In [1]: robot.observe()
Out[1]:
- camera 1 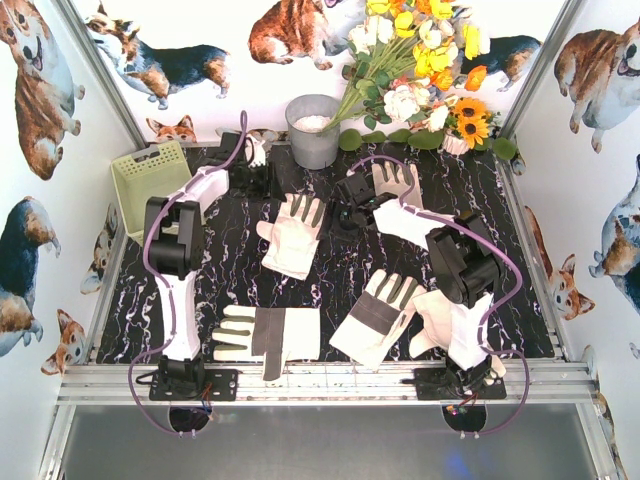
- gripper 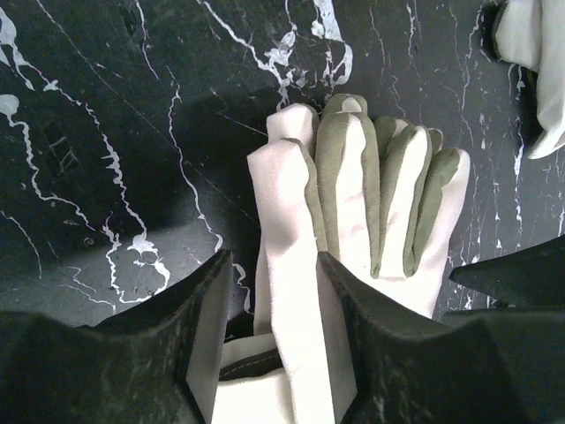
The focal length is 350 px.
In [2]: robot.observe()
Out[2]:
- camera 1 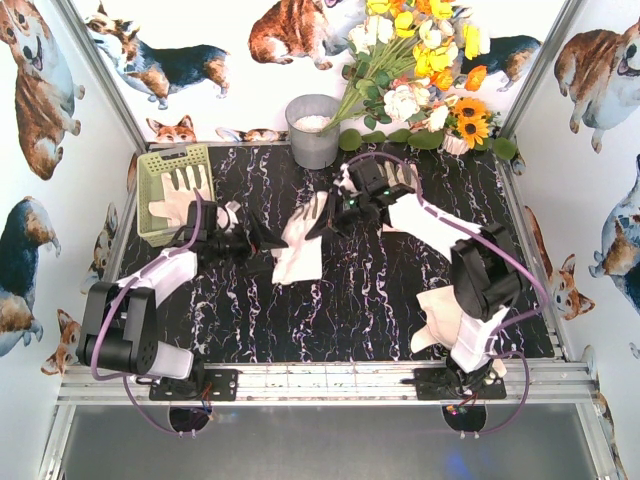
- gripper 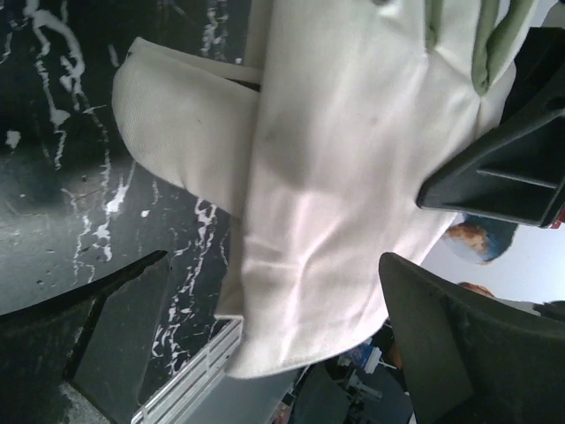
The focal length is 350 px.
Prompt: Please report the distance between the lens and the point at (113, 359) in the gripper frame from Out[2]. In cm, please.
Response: 9.9

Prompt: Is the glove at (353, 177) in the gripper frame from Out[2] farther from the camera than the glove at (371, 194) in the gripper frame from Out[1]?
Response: nope

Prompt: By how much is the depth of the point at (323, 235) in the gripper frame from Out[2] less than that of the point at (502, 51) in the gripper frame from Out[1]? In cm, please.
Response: 9.4

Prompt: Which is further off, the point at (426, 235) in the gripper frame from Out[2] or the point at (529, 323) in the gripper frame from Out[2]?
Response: point at (426, 235) in the gripper frame from Out[2]

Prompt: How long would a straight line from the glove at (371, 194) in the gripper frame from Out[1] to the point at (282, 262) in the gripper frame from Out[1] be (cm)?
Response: 6.4

